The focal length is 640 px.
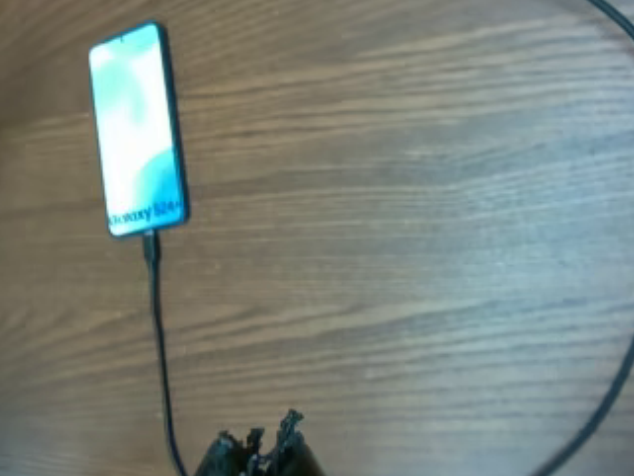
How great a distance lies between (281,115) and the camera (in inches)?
17.65

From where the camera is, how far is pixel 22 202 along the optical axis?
55.2cm

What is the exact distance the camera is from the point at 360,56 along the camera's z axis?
0.425 meters

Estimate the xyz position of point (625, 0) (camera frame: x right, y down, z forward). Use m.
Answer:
(0.169, -0.131, 0.364)

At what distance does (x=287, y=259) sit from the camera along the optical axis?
1.455 feet

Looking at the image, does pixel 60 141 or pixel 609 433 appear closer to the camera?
pixel 609 433

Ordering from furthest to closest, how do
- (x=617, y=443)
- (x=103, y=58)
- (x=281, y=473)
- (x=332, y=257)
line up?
(x=103, y=58) → (x=332, y=257) → (x=617, y=443) → (x=281, y=473)

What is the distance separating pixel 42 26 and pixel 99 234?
0.645ft

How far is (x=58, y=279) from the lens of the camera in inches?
20.93

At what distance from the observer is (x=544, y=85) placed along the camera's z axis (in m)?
0.380

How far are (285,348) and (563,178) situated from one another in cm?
20.8

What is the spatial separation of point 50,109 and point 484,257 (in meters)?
0.383

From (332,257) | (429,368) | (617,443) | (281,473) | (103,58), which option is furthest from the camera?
(103,58)

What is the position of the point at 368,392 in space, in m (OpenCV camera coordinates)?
(0.032, 0.100, 0.419)

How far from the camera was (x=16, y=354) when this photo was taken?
0.550 metres

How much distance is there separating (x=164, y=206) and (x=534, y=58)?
271 millimetres

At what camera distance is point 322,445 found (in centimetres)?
43.0

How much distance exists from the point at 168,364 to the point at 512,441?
0.818 ft

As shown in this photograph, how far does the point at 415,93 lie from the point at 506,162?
0.072 meters

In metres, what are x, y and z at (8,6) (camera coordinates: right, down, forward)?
(-0.282, -0.212, 0.566)

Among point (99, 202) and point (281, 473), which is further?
point (99, 202)

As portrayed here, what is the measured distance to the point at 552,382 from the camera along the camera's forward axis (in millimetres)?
375

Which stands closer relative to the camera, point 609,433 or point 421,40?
point 609,433
